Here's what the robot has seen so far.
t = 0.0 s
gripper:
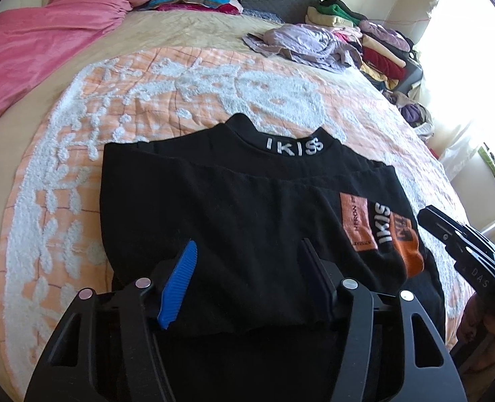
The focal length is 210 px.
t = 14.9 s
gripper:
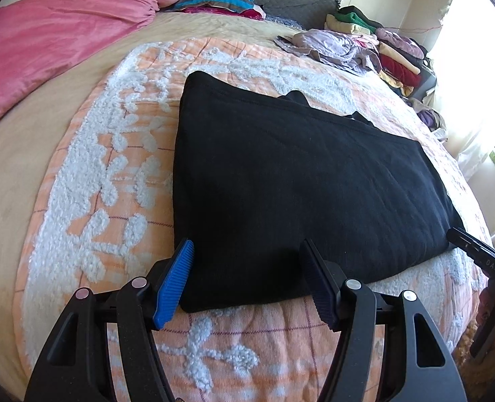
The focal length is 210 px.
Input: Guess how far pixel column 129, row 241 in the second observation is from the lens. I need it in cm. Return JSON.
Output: {"result_cm": 12.8}
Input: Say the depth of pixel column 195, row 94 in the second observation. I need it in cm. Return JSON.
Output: {"result_cm": 18.2}
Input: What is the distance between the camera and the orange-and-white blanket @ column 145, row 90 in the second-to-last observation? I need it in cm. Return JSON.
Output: {"result_cm": 26.7}
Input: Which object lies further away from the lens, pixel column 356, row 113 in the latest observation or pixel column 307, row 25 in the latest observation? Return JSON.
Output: {"result": "pixel column 307, row 25 in the latest observation"}
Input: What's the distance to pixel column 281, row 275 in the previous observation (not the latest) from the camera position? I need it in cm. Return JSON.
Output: {"result_cm": 14.9}
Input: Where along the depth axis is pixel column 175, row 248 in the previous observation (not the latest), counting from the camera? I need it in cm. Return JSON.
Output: {"result_cm": 13.8}
